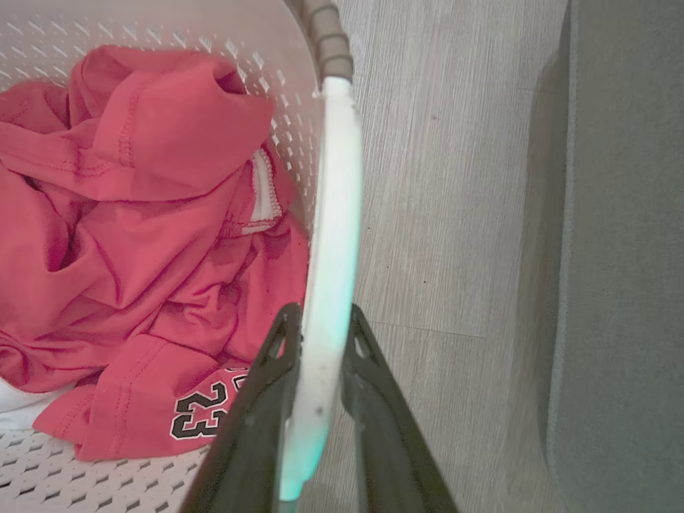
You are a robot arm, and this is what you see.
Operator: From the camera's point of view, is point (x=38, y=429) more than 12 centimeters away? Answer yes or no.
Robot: yes
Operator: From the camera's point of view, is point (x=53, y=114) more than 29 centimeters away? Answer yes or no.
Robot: no
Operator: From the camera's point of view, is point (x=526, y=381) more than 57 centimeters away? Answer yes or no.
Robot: no
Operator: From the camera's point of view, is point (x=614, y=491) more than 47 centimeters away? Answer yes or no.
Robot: no
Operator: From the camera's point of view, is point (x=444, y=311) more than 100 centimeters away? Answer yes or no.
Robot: no
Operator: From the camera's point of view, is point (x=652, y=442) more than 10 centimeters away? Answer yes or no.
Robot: yes
